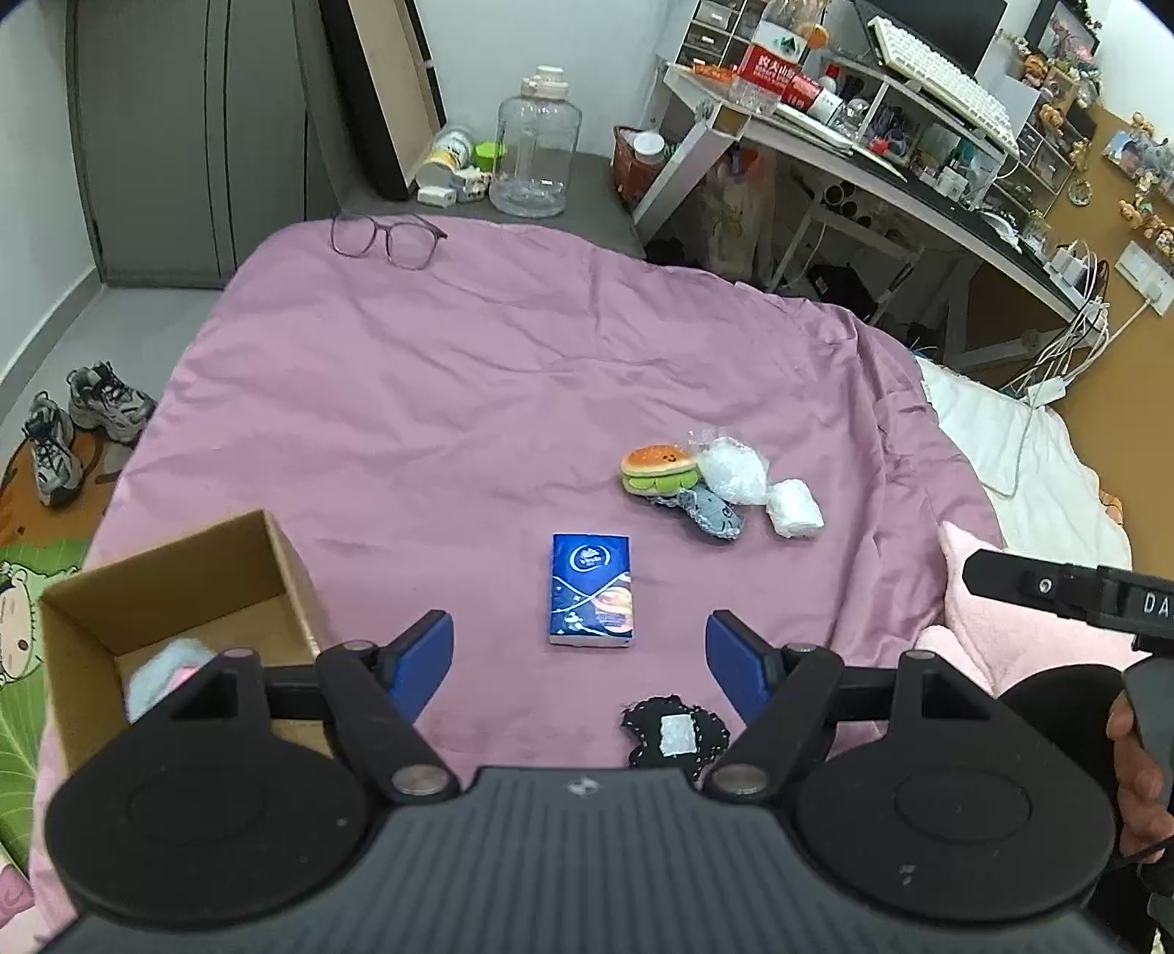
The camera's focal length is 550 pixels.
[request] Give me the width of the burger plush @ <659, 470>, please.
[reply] 1.5 inches.
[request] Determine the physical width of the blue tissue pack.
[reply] 2.1 inches.
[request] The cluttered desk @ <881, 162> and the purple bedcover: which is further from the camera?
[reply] The cluttered desk.
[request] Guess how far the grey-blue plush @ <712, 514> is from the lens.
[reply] 15.7 inches.
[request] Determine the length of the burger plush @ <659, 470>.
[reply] 2.3 inches.
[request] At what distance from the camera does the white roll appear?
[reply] 16.1 inches.
